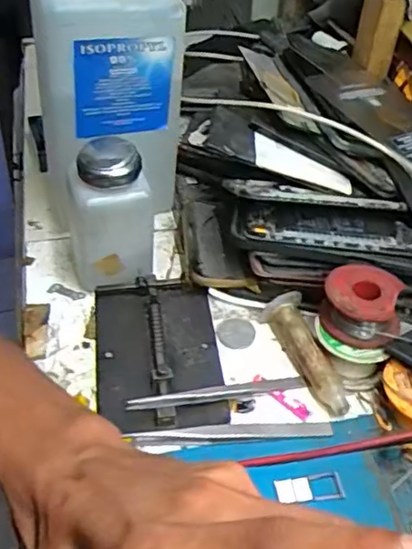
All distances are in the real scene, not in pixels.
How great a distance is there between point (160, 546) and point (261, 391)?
8.25 inches

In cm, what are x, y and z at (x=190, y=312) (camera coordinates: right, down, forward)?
(-1.1, 2.7, 43.9)

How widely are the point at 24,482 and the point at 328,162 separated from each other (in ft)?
1.031

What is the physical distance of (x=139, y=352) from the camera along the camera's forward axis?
40.6 centimetres

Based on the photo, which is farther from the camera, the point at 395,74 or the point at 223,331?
the point at 395,74

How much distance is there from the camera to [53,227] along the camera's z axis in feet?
1.631

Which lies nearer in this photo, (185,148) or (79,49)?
(79,49)

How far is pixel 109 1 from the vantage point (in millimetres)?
382

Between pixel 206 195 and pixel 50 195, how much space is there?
134 millimetres

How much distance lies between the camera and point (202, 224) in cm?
47.1

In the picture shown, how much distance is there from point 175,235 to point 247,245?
8.8cm

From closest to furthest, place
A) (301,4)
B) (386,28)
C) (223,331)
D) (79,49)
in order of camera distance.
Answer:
(79,49) → (223,331) → (386,28) → (301,4)

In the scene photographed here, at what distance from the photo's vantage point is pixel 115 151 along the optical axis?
402mm

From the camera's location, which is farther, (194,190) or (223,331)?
(194,190)

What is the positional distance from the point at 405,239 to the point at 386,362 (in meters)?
0.089

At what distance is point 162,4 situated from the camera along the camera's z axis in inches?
15.36

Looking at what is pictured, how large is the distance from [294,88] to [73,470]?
13.97 inches

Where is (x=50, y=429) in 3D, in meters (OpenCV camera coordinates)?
(-0.068, 0.068, 0.277)

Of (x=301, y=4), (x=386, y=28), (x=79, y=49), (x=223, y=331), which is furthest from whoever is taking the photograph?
(x=301, y=4)

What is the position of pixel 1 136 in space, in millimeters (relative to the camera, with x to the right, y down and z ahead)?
(-498, -337, 1481)

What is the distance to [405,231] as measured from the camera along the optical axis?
41.1cm

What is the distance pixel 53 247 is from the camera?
1.568 feet

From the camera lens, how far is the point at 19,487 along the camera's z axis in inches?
10.06
